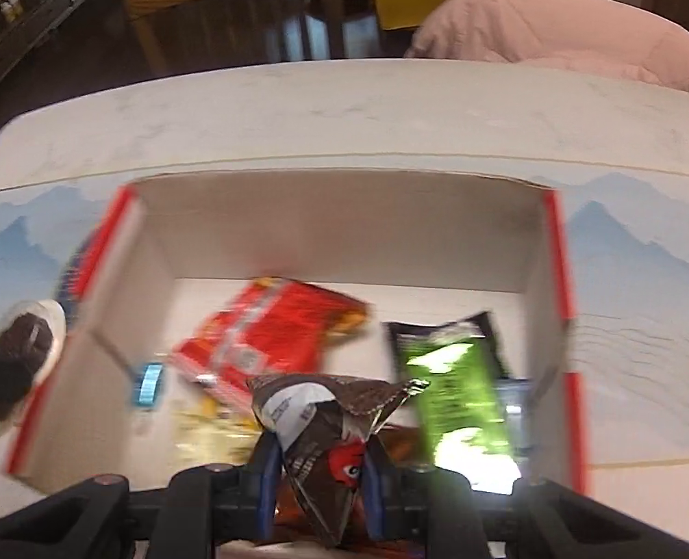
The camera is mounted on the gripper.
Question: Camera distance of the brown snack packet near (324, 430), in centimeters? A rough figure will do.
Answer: approx. 13 centimeters

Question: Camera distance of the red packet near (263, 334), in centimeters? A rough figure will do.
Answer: approx. 32 centimeters

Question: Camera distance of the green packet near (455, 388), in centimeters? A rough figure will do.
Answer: approx. 27 centimeters

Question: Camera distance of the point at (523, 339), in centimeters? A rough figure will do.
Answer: approx. 34 centimeters

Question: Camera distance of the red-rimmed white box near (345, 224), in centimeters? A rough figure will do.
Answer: approx. 34 centimeters

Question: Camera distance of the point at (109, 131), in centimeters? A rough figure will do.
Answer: approx. 57 centimeters

